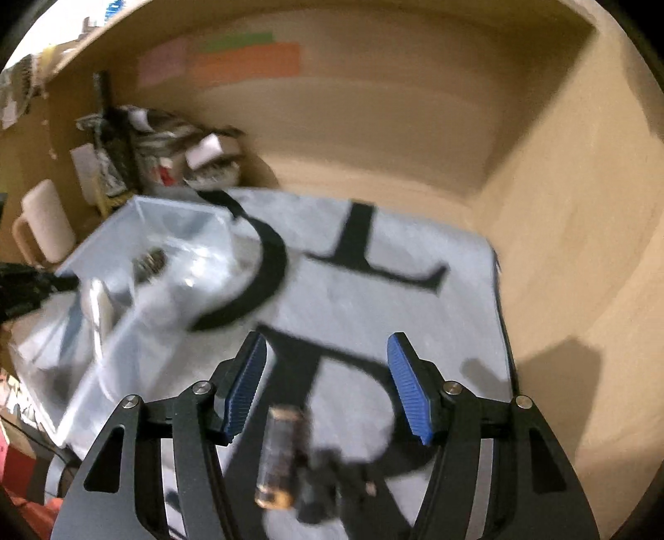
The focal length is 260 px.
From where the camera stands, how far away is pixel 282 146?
1.333ft

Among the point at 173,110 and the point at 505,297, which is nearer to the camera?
the point at 505,297

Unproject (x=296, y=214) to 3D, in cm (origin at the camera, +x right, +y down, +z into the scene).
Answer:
(-4.3, -9.1, 36.6)

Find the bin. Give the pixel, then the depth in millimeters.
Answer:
(137, 266), 256 millimeters

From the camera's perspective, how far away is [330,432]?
16.8 centimetres

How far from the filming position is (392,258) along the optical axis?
12.20 inches

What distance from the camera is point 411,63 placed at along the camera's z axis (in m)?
0.259

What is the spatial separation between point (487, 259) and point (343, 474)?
0.942 ft

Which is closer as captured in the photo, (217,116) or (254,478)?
(254,478)

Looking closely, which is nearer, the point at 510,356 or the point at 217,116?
the point at 510,356

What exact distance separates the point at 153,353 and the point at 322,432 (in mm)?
171

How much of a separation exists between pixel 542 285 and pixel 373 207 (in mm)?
265

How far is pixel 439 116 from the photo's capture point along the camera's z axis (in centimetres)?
30.5

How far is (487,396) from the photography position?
17.9 centimetres

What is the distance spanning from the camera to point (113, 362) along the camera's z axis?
7.17 inches

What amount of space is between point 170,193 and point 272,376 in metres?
0.366

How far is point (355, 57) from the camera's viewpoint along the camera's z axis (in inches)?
10.78

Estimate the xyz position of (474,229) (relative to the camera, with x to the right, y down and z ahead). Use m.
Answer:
(0.248, -0.078, 0.370)
